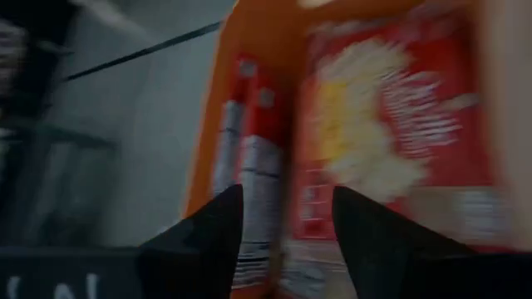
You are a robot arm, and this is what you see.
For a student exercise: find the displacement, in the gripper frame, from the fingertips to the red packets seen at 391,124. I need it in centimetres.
5.7 to the right, 1.9 up, 4.7 forward
